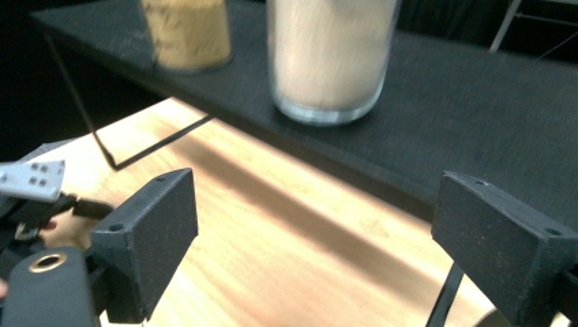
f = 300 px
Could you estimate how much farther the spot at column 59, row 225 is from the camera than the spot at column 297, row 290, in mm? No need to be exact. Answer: 60 mm.
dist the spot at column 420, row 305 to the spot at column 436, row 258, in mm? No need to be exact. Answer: 65 mm.
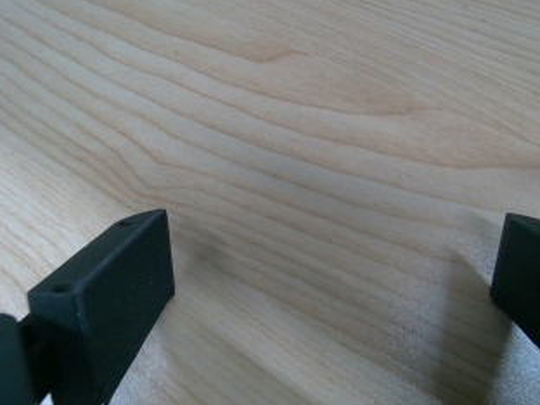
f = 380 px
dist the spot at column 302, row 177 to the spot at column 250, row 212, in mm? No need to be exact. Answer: 25 mm.
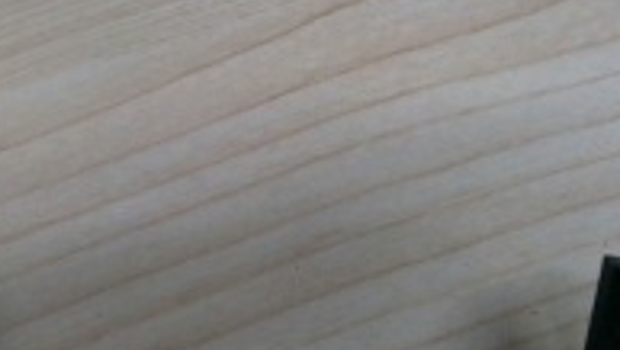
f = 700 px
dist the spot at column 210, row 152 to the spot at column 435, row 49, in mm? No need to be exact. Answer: 55 mm.
